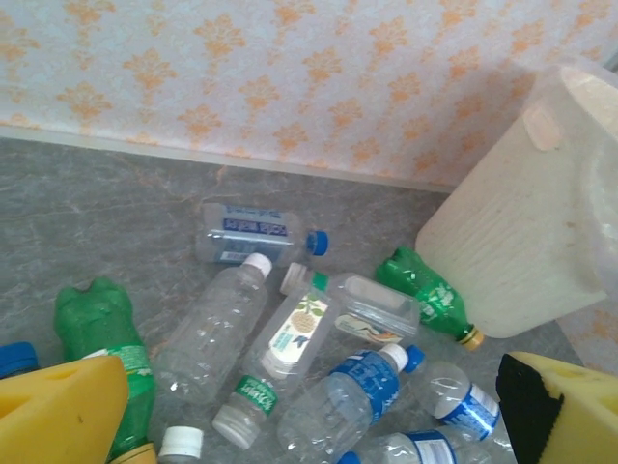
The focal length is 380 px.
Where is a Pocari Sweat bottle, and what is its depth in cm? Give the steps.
Location: (324, 422)
Edges: (324, 379), (370, 425)
Span in pixels = √((370 − 324)² + (425 − 379)²) = 65 px
Physical span ≈ 5.9 cm
Depth = focal length × physical span ÷ span in pixels = 380 × 5.9 ÷ 65 = 34.5 cm
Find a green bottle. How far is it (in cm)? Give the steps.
Location: (404, 273)
Edges: (388, 258), (478, 344)
Span in pixels = √((478 − 388)² + (344 − 258)²) = 124 px
Physical span ≈ 15.9 cm
Depth = focal length × physical span ÷ span in pixels = 380 × 15.9 ÷ 124 = 48.7 cm
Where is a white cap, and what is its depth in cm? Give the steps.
Location: (181, 440)
Edges: (162, 441), (200, 443)
Span in pixels = √((200 − 162)² + (443 − 441)²) = 38 px
Physical span ≈ 2.9 cm
Depth = focal length × physical span ÷ span in pixels = 380 × 2.9 ÷ 38 = 29.0 cm
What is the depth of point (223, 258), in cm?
43.9
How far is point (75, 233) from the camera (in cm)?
40.4
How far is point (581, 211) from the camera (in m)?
0.378
